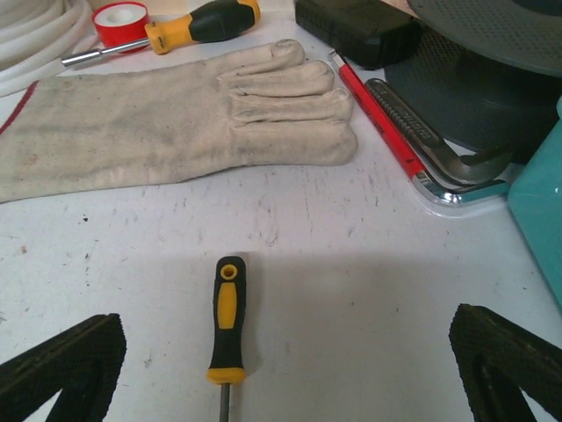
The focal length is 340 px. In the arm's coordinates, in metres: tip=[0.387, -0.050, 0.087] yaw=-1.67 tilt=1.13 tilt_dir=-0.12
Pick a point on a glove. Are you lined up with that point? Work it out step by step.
Glove: at (252, 105)
Going straight down, the gripper lands at: (278, 383)
Gap right in the picture: about -0.019 m
Gap up in the picture: about 0.170 m
Picture right, in the arm's axes = (cos(yaw), sin(yaw)) = (cos(-1.67), sin(-1.67)) = (-0.099, -0.995)
Picture up, in the arm's axes = (-sin(yaw), cos(yaw)) = (0.995, -0.099)
Move = gap right * picture right + gap up * picture up = -0.019 * (-0.099, -0.995) + 0.170 * (0.995, -0.099) = (0.171, 0.002) m
New position = tip + move = (0.387, -0.050) + (0.171, 0.002) = (0.558, -0.048) m
Distance to move = sqrt(0.171^2 + 0.002^2) = 0.171 m
Lined up (within 0.02 m)? 0.171 >= 0.02, so no
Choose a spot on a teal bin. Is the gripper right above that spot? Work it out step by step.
Teal bin: at (536, 193)
Going straight down, the gripper lands at: (278, 383)
Gap right in the picture: about 0.139 m
Gap up in the picture: about 0.087 m
Picture right, in the arm's axes = (cos(yaw), sin(yaw)) = (cos(-1.67), sin(-1.67)) = (-0.099, -0.995)
Picture up, in the arm's axes = (-sin(yaw), cos(yaw)) = (0.995, -0.099)
Move = gap right * picture right + gap up * picture up = 0.139 * (-0.099, -0.995) + 0.087 * (0.995, -0.099) = (0.073, -0.147) m
New position = tip + move = (0.387, -0.050) + (0.073, -0.147) = (0.460, -0.197) m
Distance to move = sqrt(0.073^2 + (-0.147)^2) = 0.164 m
Lined up (within 0.02 m)? 0.164 >= 0.02, so no
